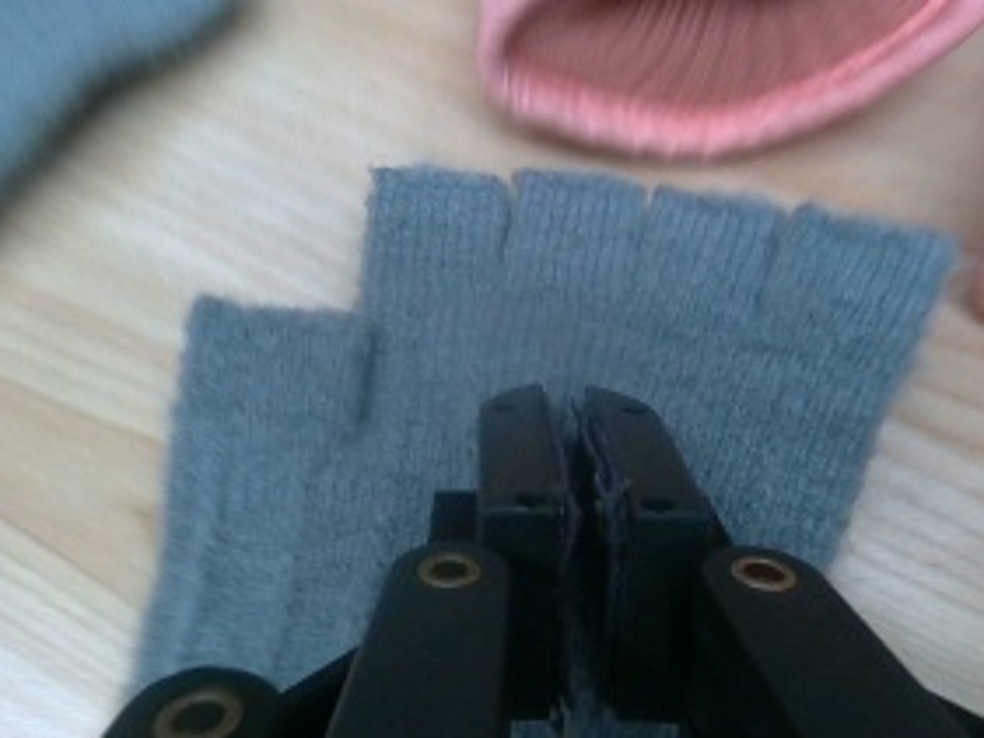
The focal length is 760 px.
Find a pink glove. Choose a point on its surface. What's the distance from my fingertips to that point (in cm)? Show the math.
Where the fingertips would meet: at (545, 463), depth ~ 11.2 cm
Pink glove: at (663, 78), depth ~ 14.0 cm
Forward = object depth - fingertip depth = 14.0 - 11.2 = 2.8 cm
Right of the fingertips ~ 2.4 cm
Down from the fingertips ~ -7.0 cm
Distance = sqrt(forward**2 + right**2 + down**2) = sqrt(2.8**2 + 2.4**2 + (-7.0)**2) = 7.9 cm
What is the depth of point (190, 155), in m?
0.15
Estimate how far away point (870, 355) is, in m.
0.10
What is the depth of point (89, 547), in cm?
12.4
